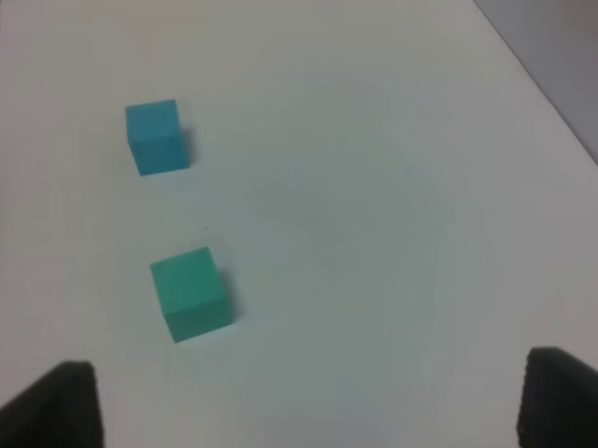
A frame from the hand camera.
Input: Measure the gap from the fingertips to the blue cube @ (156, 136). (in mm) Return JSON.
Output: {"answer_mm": 341}
